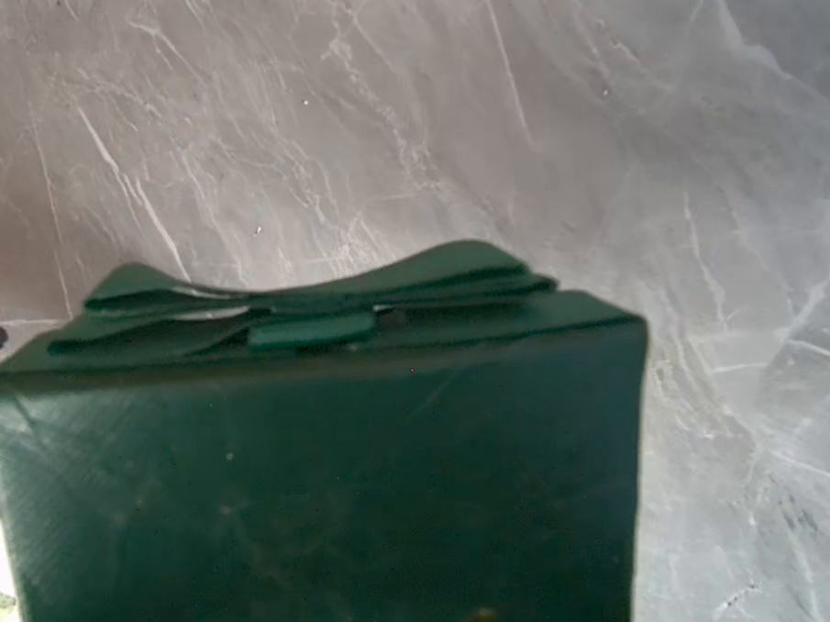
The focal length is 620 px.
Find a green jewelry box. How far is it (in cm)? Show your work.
Pixel: (315, 484)
Edge pixels: (12, 563), (632, 559)
Span in pixels = sqrt((632 - 12)^2 + (563 - 559)^2) = 620 px
Real span ≈ 8.1 cm
Distance = focal length * real span / span in pixels = 620 * 8.1 / 620 = 8.1 cm
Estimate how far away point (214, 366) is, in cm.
7.7
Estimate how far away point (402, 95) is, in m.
0.245
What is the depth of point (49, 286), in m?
0.281
